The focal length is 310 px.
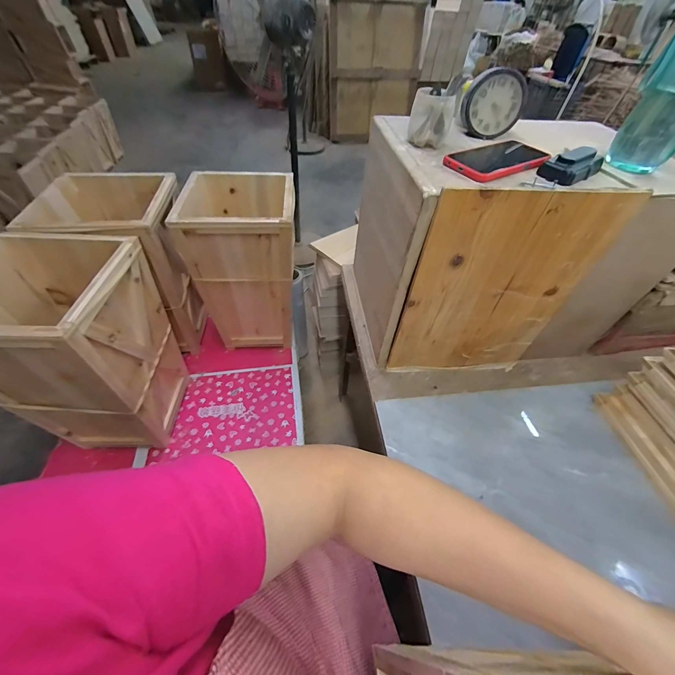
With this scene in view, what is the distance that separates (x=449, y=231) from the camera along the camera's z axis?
418mm

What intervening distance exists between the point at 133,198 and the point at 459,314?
0.84 m

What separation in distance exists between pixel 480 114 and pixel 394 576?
31.12 inches

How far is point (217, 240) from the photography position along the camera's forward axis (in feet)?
2.25

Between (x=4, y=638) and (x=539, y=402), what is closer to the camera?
(x=4, y=638)

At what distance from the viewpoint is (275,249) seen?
70.7 centimetres

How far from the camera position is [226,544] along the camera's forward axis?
0.544 feet

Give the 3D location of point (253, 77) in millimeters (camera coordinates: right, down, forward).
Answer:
(-371, -1153, 1373)

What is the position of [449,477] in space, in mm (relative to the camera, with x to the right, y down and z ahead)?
(180, 226, 498)

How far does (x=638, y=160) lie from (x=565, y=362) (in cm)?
41.0

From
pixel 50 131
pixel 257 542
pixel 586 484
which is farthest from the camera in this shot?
pixel 50 131

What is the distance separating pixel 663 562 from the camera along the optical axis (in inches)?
17.21

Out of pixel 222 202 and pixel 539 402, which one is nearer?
pixel 539 402

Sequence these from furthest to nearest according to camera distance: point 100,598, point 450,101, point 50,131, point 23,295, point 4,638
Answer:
1. point 50,131
2. point 23,295
3. point 450,101
4. point 100,598
5. point 4,638

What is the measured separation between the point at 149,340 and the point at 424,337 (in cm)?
56.7

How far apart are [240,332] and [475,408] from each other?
0.66 m

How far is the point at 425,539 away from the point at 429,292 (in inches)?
13.99

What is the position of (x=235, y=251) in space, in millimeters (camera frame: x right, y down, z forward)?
(-234, -198, 713)

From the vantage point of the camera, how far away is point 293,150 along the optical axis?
1.57 m

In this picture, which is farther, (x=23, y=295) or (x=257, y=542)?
(x=23, y=295)

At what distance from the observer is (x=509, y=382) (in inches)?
25.29

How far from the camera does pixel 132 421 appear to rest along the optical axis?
1.981ft

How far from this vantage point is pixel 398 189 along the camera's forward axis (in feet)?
1.53
